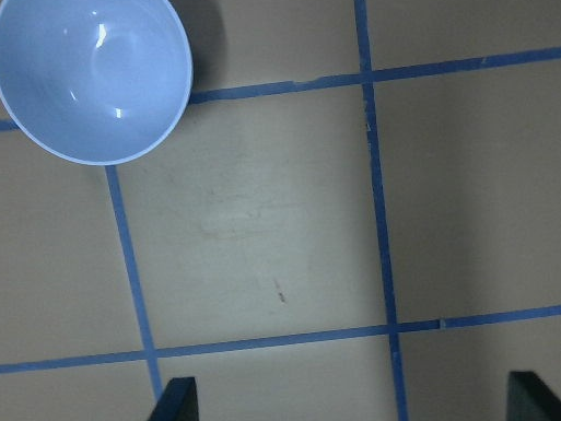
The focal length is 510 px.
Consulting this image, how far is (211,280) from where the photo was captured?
49.0cm

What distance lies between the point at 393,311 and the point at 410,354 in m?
0.050

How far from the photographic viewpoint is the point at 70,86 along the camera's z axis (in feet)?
1.437

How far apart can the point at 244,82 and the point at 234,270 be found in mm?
175

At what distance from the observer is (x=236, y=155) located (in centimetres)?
46.1

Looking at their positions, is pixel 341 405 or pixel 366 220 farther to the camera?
pixel 341 405

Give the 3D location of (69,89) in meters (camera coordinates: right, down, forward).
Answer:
(-0.178, -0.103, 0.438)

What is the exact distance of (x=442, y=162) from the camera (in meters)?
0.449

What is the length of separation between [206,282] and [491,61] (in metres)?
0.327

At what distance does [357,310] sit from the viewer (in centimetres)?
48.7

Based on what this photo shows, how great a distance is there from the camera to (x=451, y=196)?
0.455 metres

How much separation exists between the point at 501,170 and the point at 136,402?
423 mm

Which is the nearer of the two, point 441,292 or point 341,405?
point 441,292

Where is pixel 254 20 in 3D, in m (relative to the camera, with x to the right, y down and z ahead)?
(-0.022, -0.163, 0.434)

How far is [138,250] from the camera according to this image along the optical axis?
0.489m

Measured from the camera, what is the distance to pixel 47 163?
47.5 centimetres

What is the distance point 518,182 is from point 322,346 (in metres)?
0.241

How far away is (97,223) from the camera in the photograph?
19.10 inches

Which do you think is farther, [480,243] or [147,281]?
[147,281]

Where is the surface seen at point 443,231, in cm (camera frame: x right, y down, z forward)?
(15.1, 1.9, 46.3)

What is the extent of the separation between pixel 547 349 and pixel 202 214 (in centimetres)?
35.7
